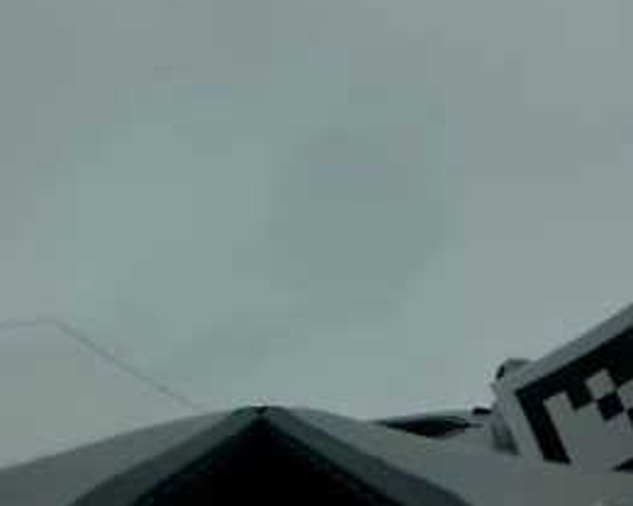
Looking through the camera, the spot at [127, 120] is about 66.9 cm away.
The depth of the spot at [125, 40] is 58.8 cm.
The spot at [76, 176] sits 59.9 cm from the camera.
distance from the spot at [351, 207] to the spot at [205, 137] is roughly 30.4 cm
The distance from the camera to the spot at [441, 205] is 60.5 cm.
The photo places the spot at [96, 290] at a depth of 64.9 cm.
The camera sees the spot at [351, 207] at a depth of 61.9 cm.
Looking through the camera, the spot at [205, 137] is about 65.1 cm away.
